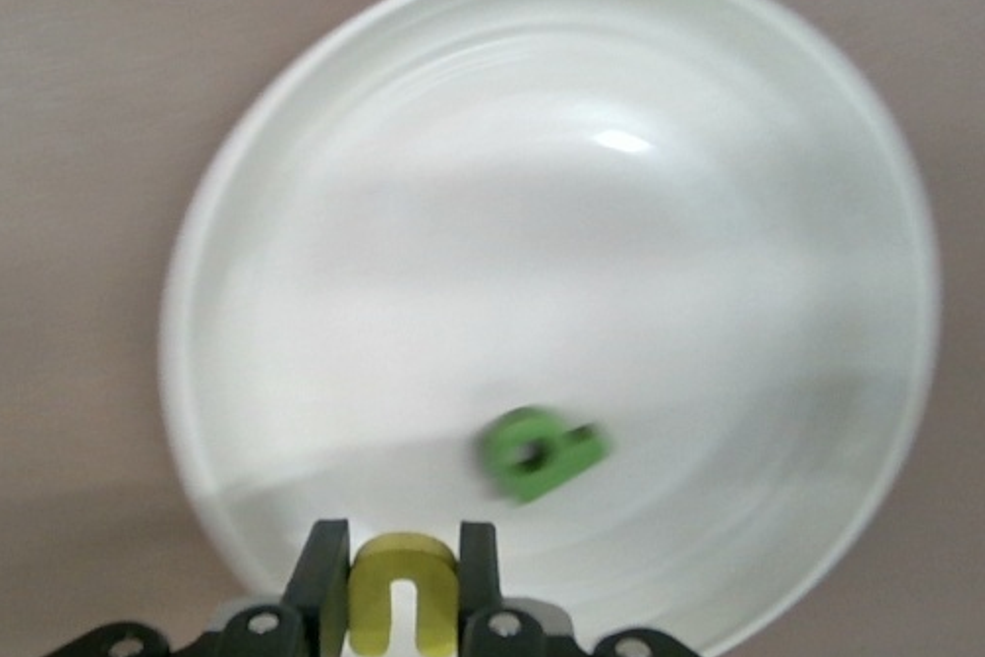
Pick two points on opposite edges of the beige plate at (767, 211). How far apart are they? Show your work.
Actual span ≈ 19.6 cm
Edge pixels: (181, 233), (934, 345)
Span in pixels = sqrt((934 - 181)^2 + (345 - 233)^2) = 761 px
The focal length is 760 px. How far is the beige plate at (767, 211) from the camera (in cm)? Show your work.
Distance from the camera = focal length * actual span / span in pixels = 760 * 19.6 / 761 = 19.6 cm
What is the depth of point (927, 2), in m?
0.210
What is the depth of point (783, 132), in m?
0.198
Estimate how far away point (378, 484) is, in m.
0.215
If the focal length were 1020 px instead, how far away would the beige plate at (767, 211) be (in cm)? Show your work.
Distance from the camera = focal length * actual span / span in pixels = 1020 * 19.6 / 761 = 26.3 cm
